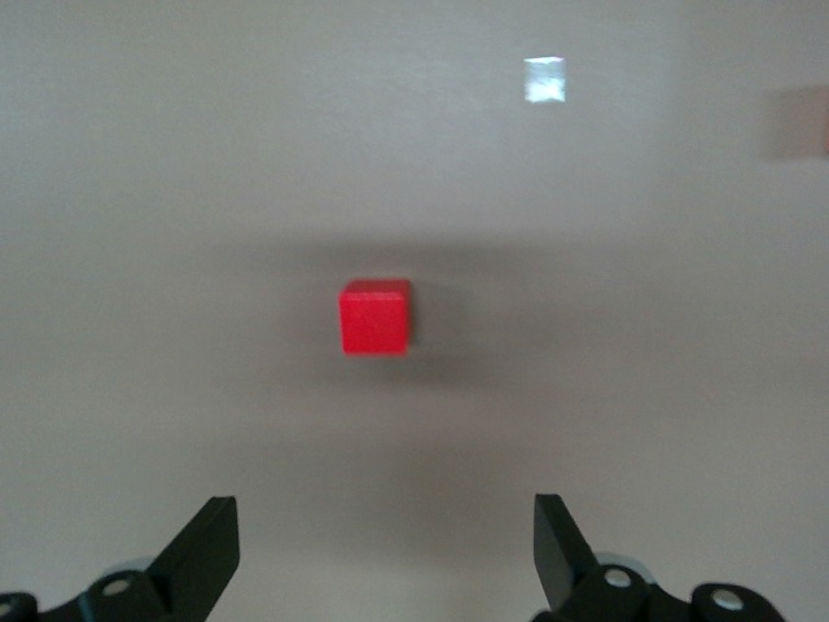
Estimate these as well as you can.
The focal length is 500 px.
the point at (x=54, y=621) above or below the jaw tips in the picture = Below
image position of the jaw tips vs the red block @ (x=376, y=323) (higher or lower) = Lower
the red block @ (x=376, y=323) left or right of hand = Left
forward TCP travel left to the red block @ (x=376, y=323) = 8 inches
